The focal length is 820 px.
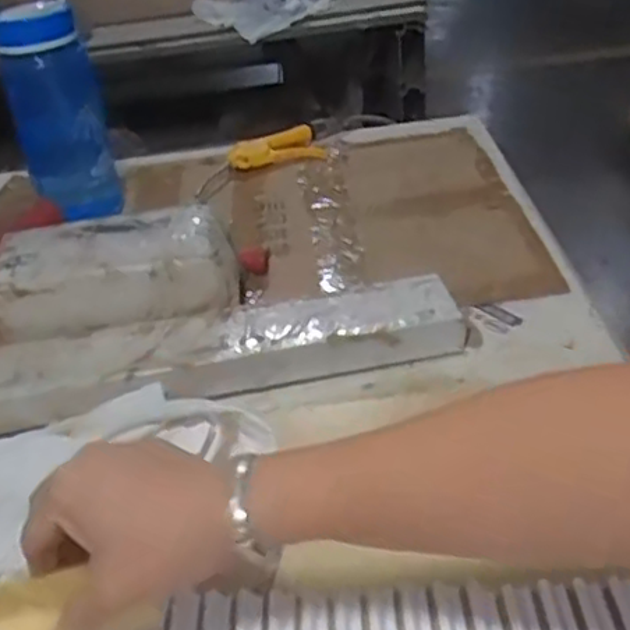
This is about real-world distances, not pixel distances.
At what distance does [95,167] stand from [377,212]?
1.098ft

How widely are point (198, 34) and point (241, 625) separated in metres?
1.351

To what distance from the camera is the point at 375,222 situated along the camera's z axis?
0.908m

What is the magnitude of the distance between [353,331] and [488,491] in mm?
362

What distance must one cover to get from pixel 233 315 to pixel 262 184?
1.104ft

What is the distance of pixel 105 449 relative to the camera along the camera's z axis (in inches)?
15.96

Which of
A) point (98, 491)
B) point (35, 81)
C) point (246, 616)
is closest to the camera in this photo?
point (98, 491)

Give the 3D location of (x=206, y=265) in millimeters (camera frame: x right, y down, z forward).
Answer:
(-94, -43, 714)

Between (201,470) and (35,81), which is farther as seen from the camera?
(35,81)

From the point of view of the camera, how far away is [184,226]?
75.3 cm

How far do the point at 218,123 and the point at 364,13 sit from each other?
25.30 inches

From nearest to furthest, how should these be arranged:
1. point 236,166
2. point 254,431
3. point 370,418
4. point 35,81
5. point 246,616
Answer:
1. point 246,616
2. point 254,431
3. point 370,418
4. point 35,81
5. point 236,166

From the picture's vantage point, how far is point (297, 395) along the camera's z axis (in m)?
0.705

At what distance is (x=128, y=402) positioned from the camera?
0.653 m

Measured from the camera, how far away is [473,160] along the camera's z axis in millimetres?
1006

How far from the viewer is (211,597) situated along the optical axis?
0.452 m

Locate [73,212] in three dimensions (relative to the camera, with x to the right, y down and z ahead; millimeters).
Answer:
(-298, -126, 1001)

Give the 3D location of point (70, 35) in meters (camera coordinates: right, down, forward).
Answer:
(-0.269, -0.307, 0.878)

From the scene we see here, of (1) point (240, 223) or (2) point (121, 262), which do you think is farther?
(1) point (240, 223)

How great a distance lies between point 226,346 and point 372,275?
0.219 m

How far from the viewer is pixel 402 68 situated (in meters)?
1.619

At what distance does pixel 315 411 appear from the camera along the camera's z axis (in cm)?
66.3
